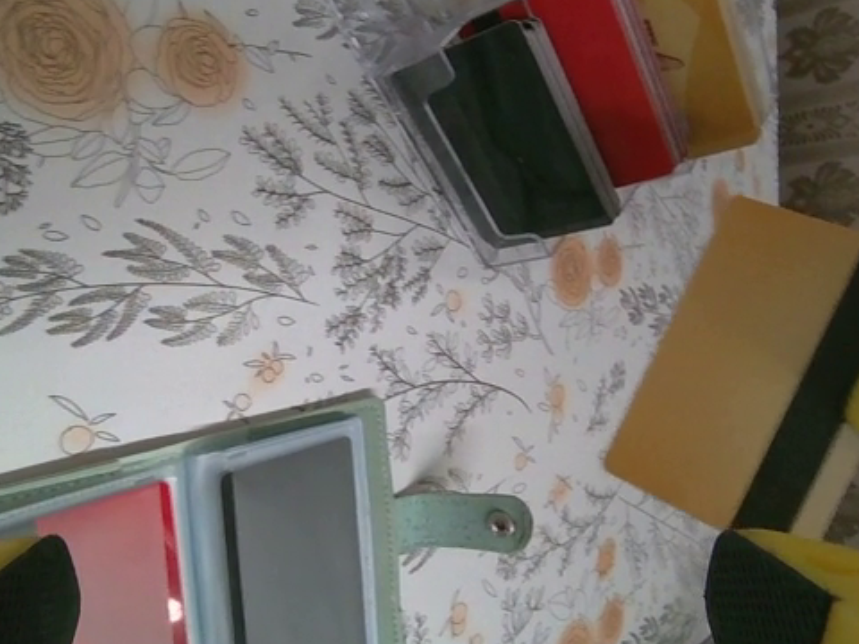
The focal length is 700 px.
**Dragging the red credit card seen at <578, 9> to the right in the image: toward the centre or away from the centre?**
Away from the centre

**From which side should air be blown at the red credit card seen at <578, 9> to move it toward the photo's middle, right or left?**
Right

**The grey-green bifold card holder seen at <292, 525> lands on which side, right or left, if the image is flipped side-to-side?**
Right

